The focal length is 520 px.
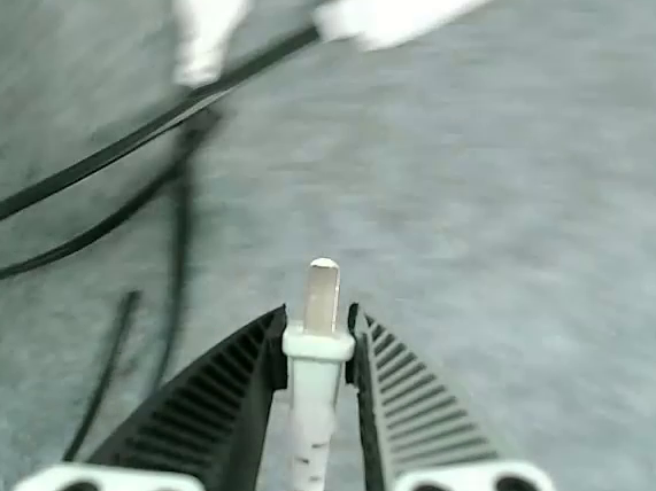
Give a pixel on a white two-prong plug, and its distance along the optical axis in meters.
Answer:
[318, 372], 0.120 meters

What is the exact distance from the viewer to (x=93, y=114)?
0.618 ft

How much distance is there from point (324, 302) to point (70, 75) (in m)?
0.137

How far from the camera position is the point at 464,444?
0.272ft

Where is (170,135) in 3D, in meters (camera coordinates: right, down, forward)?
(-0.056, -0.039, 0.186)

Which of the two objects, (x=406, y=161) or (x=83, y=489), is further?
(x=406, y=161)

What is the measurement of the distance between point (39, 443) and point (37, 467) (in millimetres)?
11

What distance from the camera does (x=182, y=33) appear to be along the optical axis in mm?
180

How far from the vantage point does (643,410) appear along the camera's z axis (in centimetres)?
17.9

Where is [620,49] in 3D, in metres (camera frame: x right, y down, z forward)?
(0.092, -0.062, 0.165)

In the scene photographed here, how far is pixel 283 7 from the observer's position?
17.6 cm

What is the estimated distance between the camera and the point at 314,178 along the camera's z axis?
0.182 meters

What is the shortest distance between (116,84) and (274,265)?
0.086m

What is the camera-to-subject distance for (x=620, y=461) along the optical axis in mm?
183

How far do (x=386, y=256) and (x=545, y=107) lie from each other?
7.1 centimetres

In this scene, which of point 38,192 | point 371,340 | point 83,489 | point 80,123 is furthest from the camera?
point 80,123

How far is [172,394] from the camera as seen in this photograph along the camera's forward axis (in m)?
0.095

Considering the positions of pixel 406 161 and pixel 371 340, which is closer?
pixel 371 340
